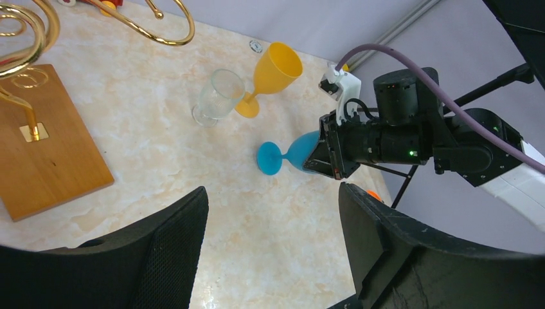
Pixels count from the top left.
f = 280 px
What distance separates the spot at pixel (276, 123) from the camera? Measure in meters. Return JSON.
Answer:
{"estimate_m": 0.696}
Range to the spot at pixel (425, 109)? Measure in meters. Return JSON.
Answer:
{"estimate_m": 0.319}
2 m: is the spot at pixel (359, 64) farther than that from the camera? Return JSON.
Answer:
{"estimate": false}
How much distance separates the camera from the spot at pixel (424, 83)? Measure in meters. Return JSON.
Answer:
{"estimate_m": 0.302}
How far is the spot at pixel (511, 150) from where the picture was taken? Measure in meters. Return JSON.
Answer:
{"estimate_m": 0.272}
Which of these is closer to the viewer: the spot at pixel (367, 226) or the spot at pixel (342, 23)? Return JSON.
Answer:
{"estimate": "spot at pixel (367, 226)"}
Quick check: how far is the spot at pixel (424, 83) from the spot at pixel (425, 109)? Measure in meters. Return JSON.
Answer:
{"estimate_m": 0.033}
